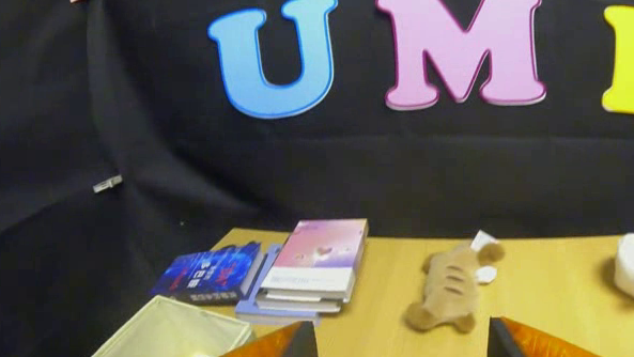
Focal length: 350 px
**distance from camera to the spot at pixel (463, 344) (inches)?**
17.7 in

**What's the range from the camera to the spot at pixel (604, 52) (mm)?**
535 mm

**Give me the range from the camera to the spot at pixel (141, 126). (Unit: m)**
0.983 m

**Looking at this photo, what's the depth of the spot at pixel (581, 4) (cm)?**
51.5 cm

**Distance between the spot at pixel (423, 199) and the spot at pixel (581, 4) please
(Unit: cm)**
65.8 cm

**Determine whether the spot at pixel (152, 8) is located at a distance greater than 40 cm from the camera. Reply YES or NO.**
YES

